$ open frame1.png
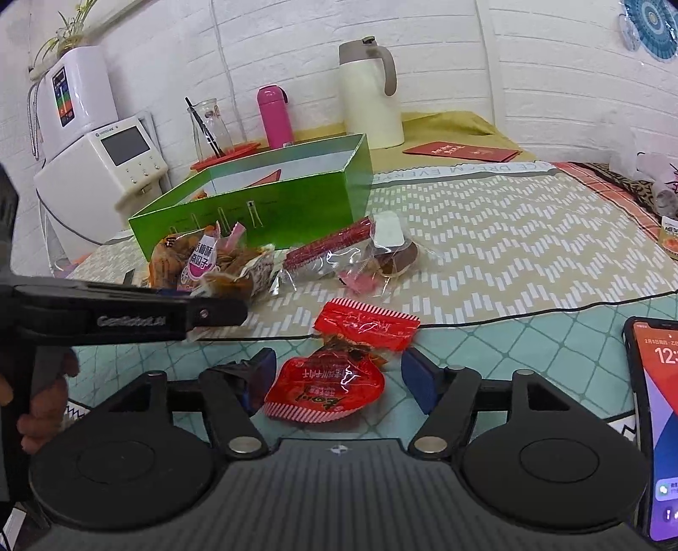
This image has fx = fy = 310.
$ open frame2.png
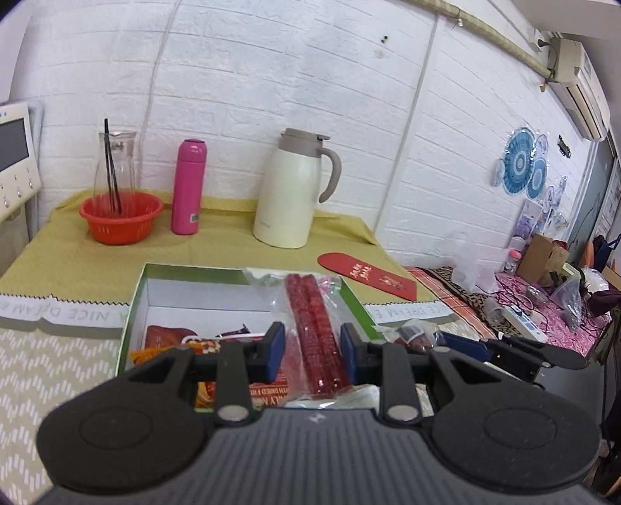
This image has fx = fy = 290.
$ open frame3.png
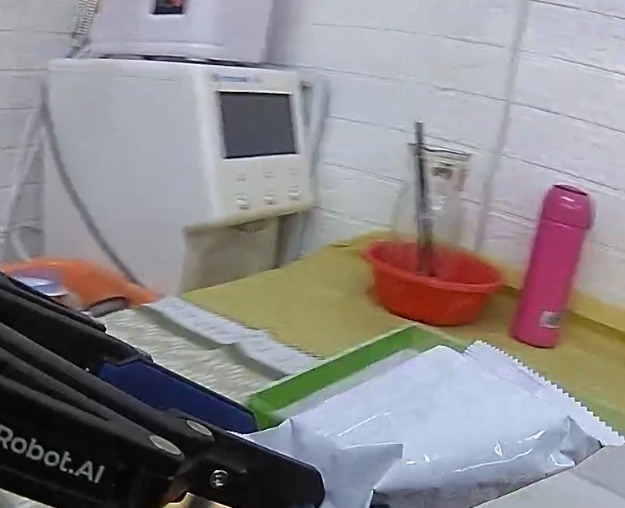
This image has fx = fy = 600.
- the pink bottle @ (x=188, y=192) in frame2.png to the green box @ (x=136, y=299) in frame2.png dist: 334 millimetres
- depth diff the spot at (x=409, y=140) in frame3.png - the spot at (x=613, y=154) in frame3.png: 171 millimetres
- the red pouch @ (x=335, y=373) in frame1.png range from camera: 138 millimetres
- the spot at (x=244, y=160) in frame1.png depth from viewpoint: 477 millimetres
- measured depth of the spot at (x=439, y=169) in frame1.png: 439 millimetres
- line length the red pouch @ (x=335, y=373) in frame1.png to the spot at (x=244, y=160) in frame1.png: 439 millimetres
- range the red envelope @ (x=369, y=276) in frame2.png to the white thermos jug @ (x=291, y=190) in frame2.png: 247 millimetres
